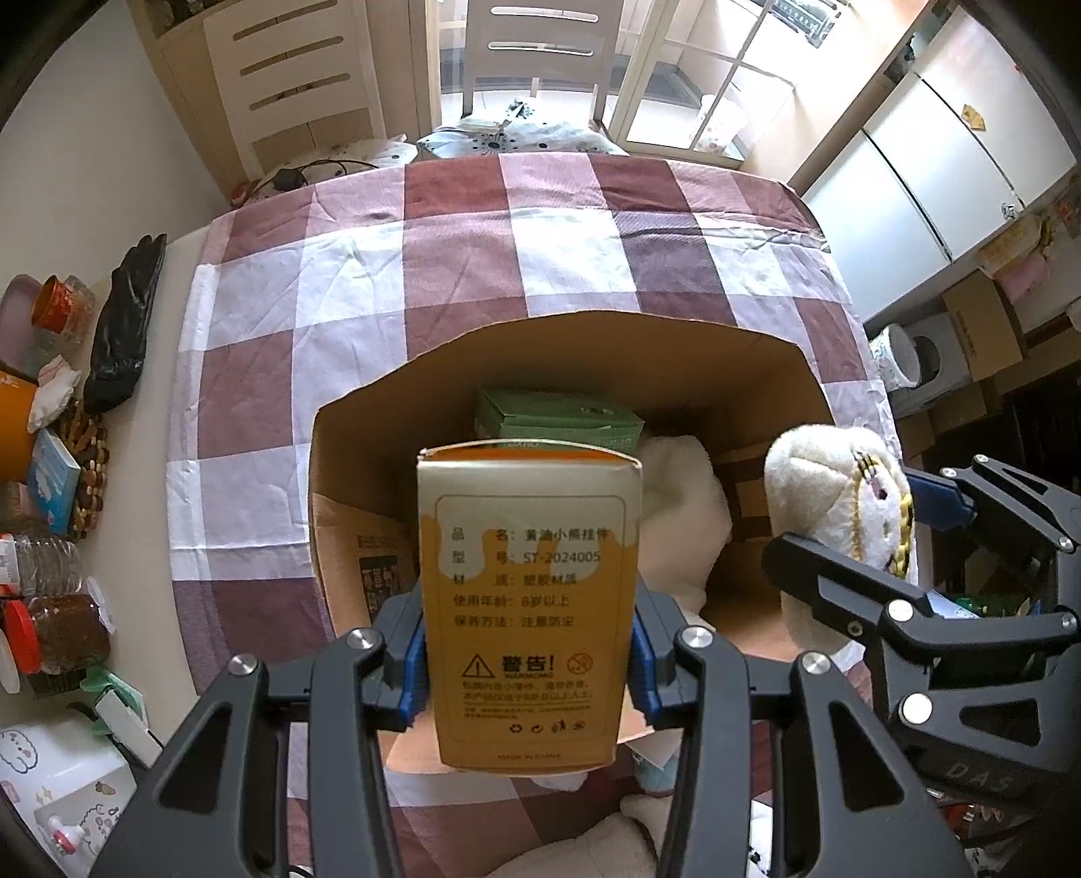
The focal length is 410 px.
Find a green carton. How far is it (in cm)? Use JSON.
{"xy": [583, 419], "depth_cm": 19.4}
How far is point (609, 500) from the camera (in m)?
0.086
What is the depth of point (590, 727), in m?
0.086
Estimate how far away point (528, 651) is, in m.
0.085
